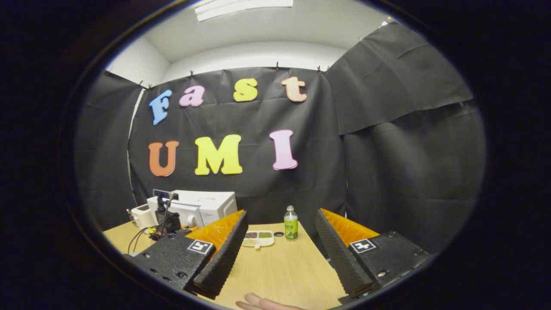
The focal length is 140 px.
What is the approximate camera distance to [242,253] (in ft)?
1.430

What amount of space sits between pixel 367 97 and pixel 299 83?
1.936 feet

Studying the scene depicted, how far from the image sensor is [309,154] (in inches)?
36.58

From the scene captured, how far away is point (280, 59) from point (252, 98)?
720 millimetres

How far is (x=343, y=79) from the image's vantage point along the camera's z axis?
803mm

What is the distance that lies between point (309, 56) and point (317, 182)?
1.654 metres

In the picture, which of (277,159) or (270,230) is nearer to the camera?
(270,230)

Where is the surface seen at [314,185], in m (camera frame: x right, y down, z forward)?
(0.254, 0.217, 0.902)

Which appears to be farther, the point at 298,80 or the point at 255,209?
the point at 298,80

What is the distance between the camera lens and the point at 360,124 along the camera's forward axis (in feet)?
2.325

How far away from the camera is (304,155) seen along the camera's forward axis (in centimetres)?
92.3

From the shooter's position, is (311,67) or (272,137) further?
(311,67)

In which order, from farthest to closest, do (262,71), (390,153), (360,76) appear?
(262,71) > (360,76) > (390,153)

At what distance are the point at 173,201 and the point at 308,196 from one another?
0.813m

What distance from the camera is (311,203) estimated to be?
2.903 feet

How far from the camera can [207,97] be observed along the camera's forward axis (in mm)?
907

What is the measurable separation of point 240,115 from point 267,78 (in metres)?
0.461

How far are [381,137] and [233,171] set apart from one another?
0.917m

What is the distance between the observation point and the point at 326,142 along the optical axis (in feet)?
3.028

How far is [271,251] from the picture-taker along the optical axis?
459mm

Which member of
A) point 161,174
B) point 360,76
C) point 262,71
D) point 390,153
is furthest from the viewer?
point 262,71

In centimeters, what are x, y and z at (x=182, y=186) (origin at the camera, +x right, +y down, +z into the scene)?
(-67.9, 23.2, 80.7)

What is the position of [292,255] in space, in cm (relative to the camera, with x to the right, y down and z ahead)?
(6.4, 44.4, 41.5)
